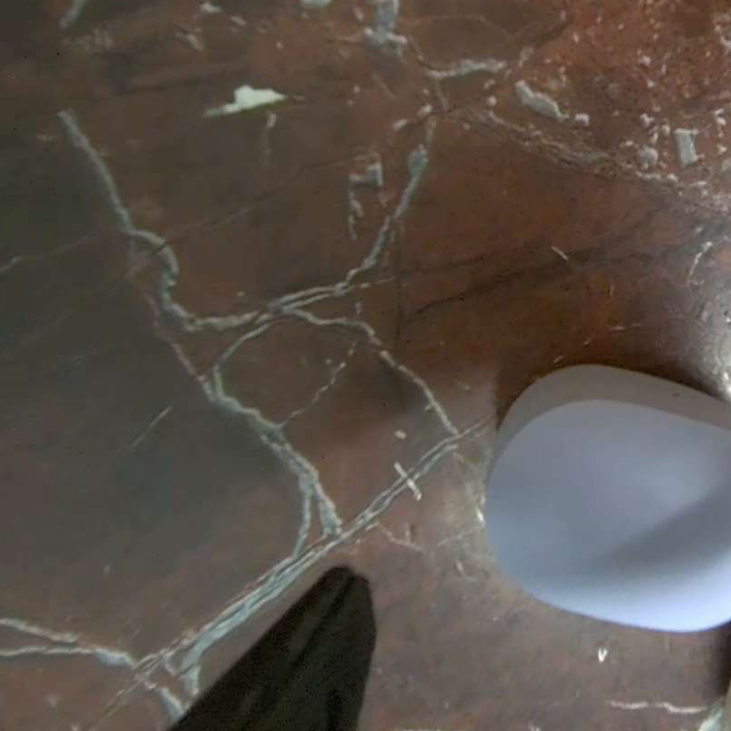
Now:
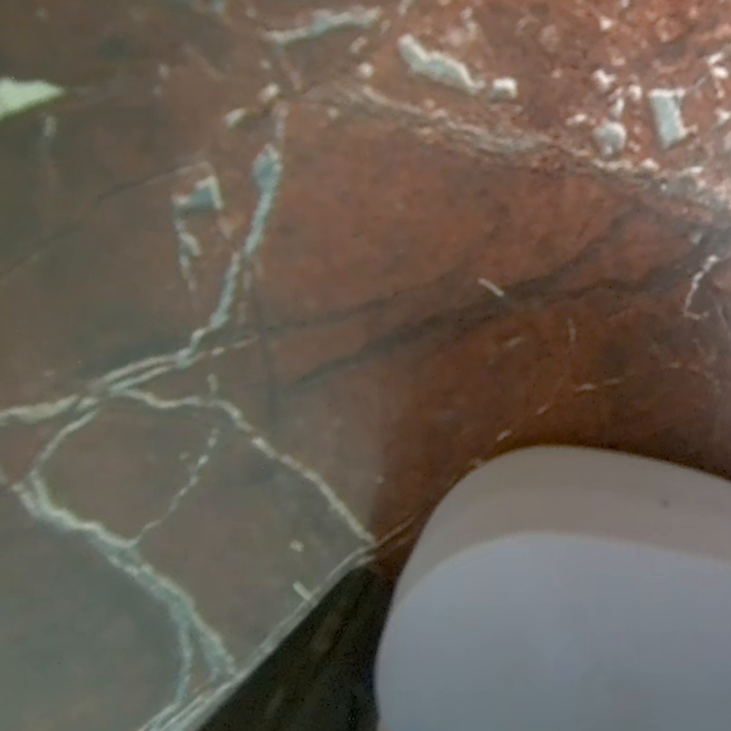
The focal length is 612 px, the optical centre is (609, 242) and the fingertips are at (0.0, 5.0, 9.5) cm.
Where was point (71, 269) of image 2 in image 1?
[269, 220]
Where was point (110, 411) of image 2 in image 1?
[280, 325]
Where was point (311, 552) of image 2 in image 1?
[410, 440]
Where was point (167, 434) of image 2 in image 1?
[318, 344]
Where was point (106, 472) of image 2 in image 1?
[269, 370]
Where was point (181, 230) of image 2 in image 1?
[352, 198]
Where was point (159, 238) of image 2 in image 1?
[336, 203]
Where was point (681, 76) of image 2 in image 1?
[696, 122]
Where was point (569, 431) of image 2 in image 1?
[603, 358]
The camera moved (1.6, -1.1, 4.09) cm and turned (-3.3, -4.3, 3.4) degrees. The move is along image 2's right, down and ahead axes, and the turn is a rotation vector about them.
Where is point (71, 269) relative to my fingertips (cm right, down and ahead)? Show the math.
Match in image 1: (269, 220)
Lens distortion: small
Corrected for the turn = (269, 220) rotated by (3.3, 4.3, -3.4) degrees = (324, 204)
Shift in x = 324 - 71 = 253 px
Pixels from centre = 324 - 609 = -285 px
Depth = (focal length · move right - pixels from centre · move ahead) / shift = (612 · 1.6 - (-285) · 4.09) / 253 = (979.2 - (-1165.65)) / 253 = 2144.85 / 253 = 8.5 cm
Right of the camera = (x - centre x) · depth / focal length = (71 - 609) · 8.5 / 612 = -7.5 cm
Down from the camera = (y - centre y) · depth / focal length = (269 - 242) · 8.5 / 612 = 0.4 cm
Offset = (right, down, depth) - fingertips = (-7.5, 0.4, 8.5) - (0.0, 5.0, 9.5) = (-7.5, -4.6, -1.0) cm
Between the fingers? no
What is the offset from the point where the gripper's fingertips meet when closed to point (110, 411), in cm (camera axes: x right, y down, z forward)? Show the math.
Match in image 1: (280, 325)
Lens distortion: small
Corrected for the turn = (280, 325) rotated by (3.3, 4.3, -3.4) degrees = (343, 304)
Shift in x = 343 - 110 = 233 px
Pixels from centre = 343 - 609 = -266 px
Depth = (focal length · move right - pixels from centre · move ahead) / shift = (612 · 1.6 - (-266) · 4.09) / 233 = (979.2 - (-1087.94)) / 233 = 2067.14 / 233 = 8.9 cm
Right of the camera ≈ -7.3 cm
Down from the camera ≈ 2.3 cm
Offset = (right, down, depth) - fingertips = (-7.3, 2.3, 8.9) - (0.0, 5.0, 9.5) = (-7.3, -2.7, -0.6) cm
Between the fingers? no
